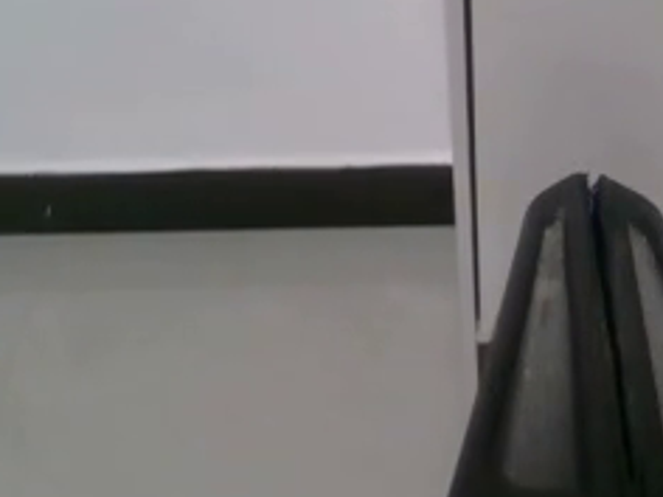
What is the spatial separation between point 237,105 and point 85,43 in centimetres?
11.7

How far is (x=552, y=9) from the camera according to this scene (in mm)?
413

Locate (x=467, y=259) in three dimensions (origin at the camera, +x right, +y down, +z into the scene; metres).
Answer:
(0.079, 0.006, 0.521)

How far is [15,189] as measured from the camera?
2.666 feet

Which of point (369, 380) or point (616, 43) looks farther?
point (369, 380)

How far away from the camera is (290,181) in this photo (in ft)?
2.57

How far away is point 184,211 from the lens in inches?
31.92

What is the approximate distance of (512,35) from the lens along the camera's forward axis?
1.387 feet

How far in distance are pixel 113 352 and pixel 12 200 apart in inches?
6.56

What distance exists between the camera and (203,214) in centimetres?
81.1

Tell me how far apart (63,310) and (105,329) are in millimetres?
44

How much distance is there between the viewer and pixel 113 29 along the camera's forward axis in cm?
71.9

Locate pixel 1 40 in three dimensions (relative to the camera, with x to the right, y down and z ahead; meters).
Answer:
(-0.238, -0.154, 0.734)

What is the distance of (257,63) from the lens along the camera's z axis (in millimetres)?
724

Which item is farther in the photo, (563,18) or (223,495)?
(223,495)

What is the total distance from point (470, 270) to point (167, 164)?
0.35m

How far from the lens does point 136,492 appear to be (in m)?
0.67

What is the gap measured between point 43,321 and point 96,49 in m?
0.22

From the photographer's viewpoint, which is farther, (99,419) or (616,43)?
(99,419)

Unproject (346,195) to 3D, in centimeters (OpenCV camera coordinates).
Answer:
(1.6, -4.5, 78.6)

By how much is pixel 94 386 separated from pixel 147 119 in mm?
211
